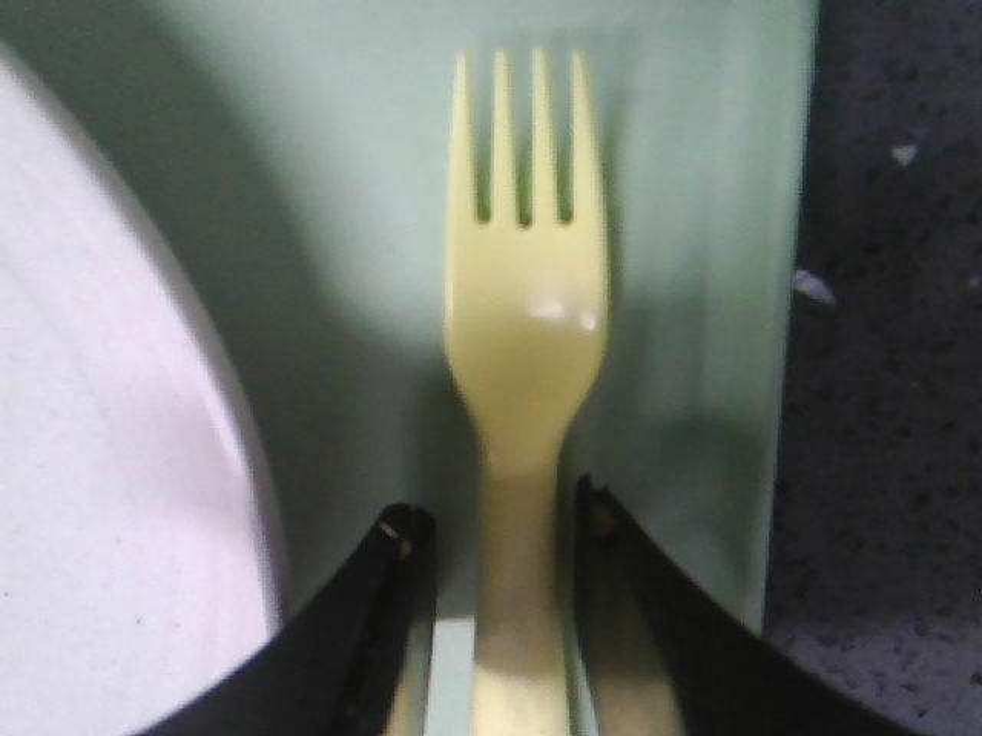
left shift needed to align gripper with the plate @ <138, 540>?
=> yes
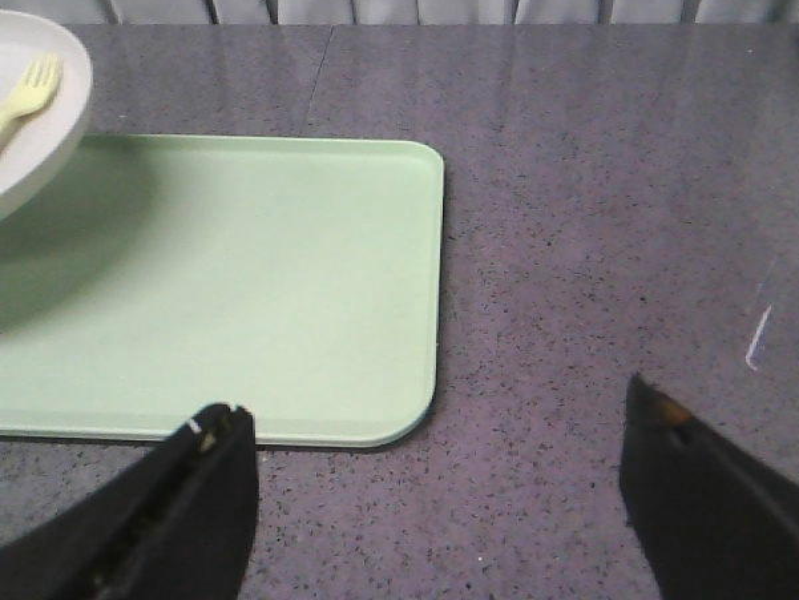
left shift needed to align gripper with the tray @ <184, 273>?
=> yes
